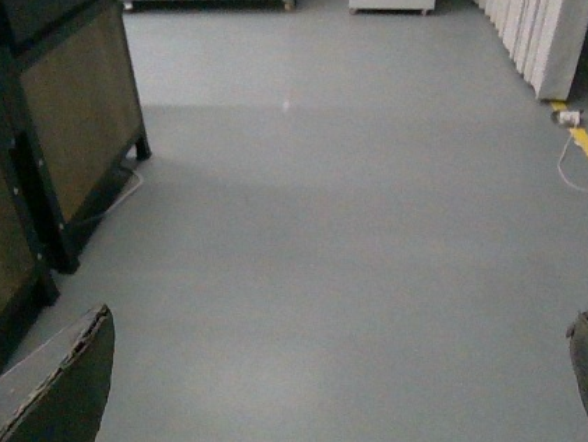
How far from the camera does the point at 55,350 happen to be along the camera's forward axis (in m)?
0.09

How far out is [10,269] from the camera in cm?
120.8

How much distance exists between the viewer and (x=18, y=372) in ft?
0.25

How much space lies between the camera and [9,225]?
1202 millimetres

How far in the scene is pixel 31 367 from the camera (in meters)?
0.08

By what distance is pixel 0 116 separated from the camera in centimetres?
116.7

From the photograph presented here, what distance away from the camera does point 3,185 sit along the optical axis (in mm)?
1185

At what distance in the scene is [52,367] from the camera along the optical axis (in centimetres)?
8.1

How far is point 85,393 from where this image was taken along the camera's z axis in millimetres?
88
